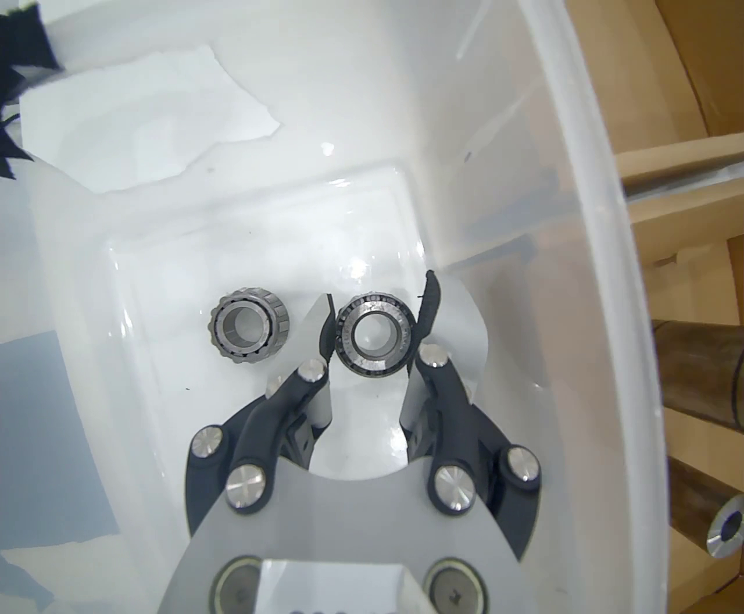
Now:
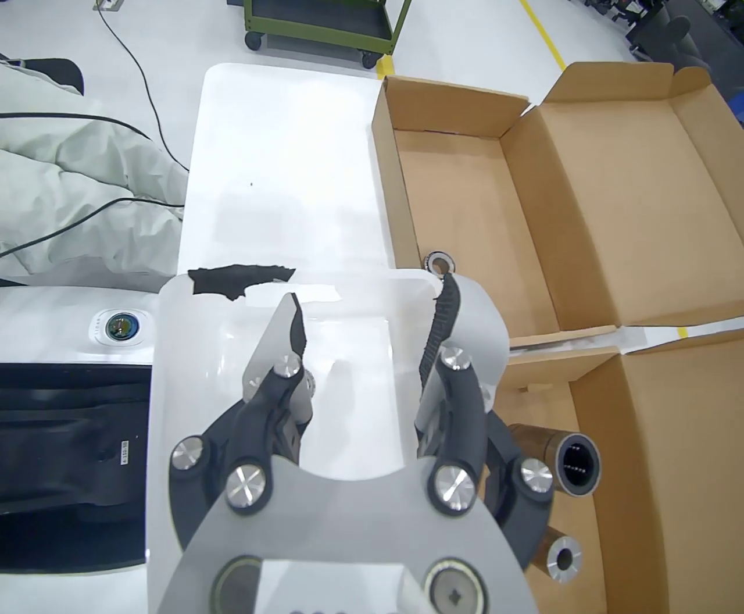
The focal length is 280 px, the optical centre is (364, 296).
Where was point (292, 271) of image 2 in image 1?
[41, 20]
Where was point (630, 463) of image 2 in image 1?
out of view
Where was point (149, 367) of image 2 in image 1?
hidden
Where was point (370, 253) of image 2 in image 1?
[346, 46]
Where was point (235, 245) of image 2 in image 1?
[96, 97]
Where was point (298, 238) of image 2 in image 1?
[201, 49]
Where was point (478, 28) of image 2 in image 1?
out of view
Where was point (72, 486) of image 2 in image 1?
hidden
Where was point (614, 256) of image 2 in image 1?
out of view
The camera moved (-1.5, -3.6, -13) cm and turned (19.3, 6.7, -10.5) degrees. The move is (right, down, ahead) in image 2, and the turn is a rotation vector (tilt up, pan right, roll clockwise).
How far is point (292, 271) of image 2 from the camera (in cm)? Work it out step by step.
Match in image 1: (41, 20)
Lens distortion: too large to triangulate
Depth by eye ≈ 18.8 cm
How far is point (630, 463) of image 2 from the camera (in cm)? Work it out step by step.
Match in image 1: out of view, so can't triangulate
Depth by eye ≈ 24.5 cm
